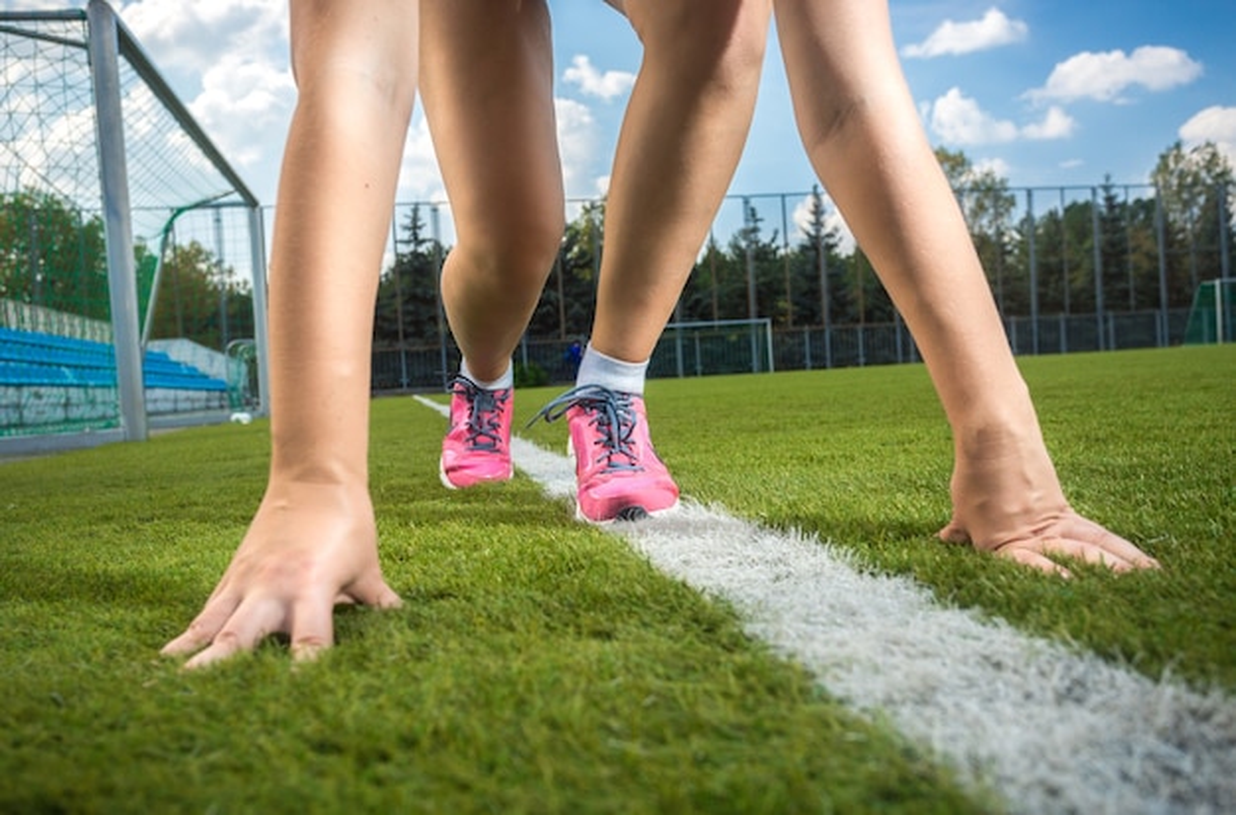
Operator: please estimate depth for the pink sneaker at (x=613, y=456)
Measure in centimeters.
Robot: around 134.7 centimeters
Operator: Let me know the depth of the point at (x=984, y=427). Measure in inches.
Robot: around 44.1 inches
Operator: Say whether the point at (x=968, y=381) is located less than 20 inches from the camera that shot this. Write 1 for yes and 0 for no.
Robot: 0
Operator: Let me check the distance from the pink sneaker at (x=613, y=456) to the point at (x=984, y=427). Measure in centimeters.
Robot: around 34.3 centimeters
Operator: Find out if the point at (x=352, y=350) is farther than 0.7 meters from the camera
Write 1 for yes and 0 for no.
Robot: 1
